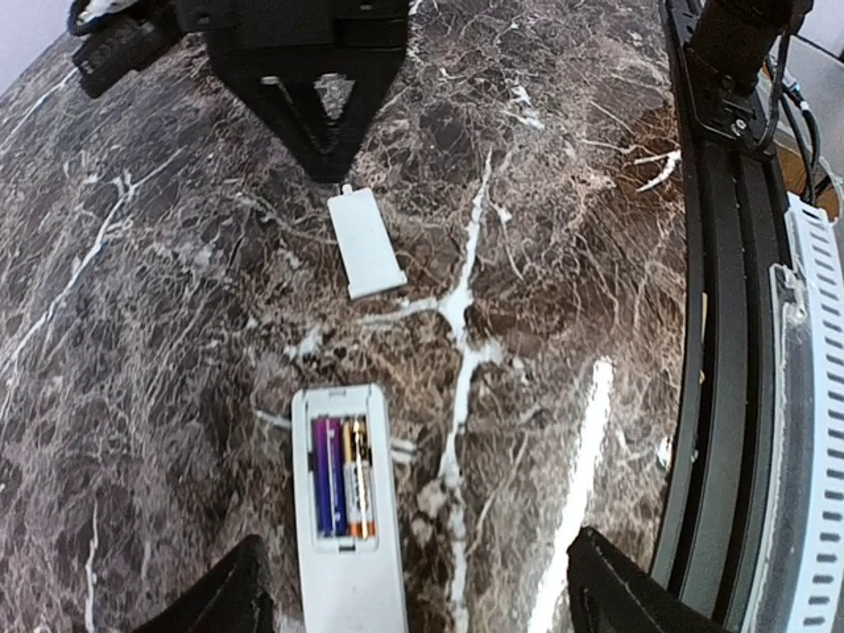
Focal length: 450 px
- The battery @ (330, 495) — left of the gripper or not?
A) Yes B) No
- A
- find the forward offset of the battery @ (330, 495) from the fingertips along the tool axis
A) 98 millimetres B) 51 millimetres
- B
